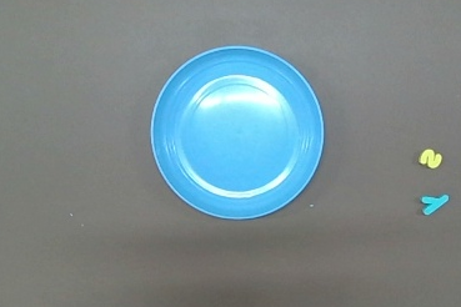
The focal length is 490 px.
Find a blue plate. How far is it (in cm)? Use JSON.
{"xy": [237, 117], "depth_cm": 56.4}
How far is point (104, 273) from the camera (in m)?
0.60
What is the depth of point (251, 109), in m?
0.56
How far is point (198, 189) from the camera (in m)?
0.57
